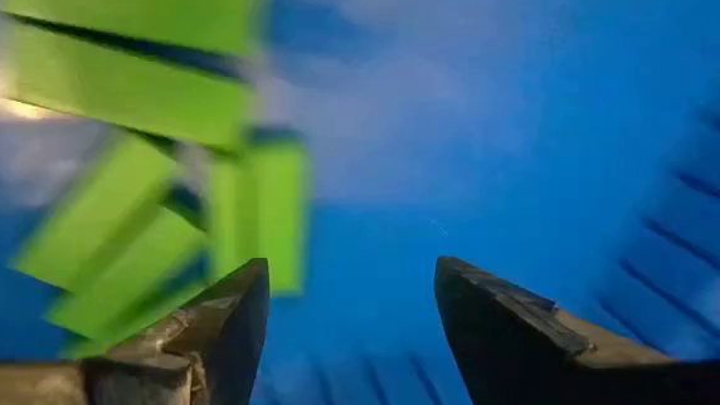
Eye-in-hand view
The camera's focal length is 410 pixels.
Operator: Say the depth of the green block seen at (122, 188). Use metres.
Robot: 0.15 meters
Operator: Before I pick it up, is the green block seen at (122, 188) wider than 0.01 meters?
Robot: yep
